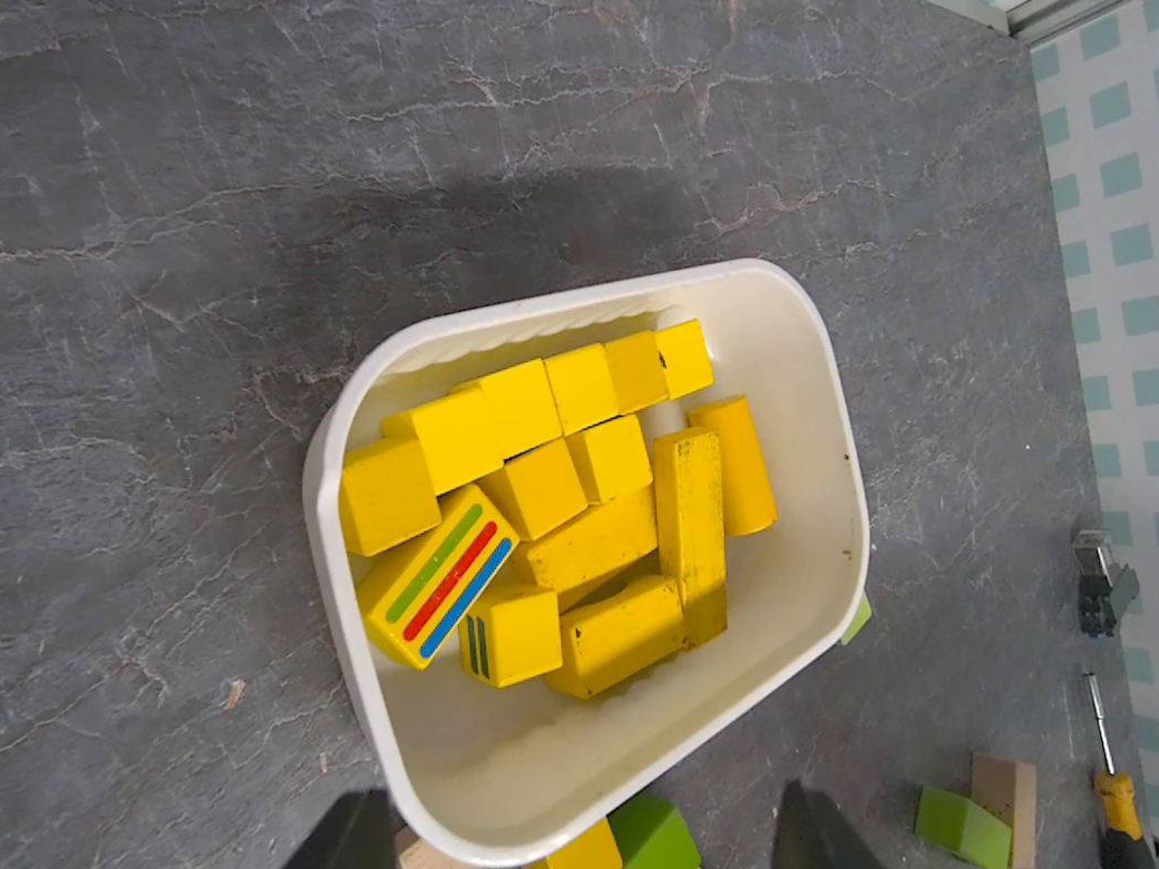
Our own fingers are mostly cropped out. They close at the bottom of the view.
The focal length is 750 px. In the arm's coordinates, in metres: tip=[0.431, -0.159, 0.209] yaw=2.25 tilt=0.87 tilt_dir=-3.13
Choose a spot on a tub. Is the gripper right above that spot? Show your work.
Tub: at (597, 539)
Spot straight below the gripper: (235, 665)
Gap right in the image ≈ 0.137 m
Gap up in the image ≈ 0.039 m
Image right, in the arm's axes = (cos(yaw), sin(yaw)) = (cos(2.25), sin(2.25)) = (-0.628, 0.778)
Image up, in the arm's axes = (-sin(yaw), cos(yaw)) = (-0.778, -0.628)
Move = gap right × image right + gap up × image up = 0.137 × (-0.628, 0.778) + 0.039 × (-0.778, -0.628) = (-0.116, 0.082) m
New position = tip + move = (0.431, -0.159) + (-0.116, 0.082) = (0.315, -0.077) m
Length of the move = √((-0.116)² + 0.082²) = 0.142 m
Lined up (within 0.02 m)? 0.142 ≥ 0.02, so no
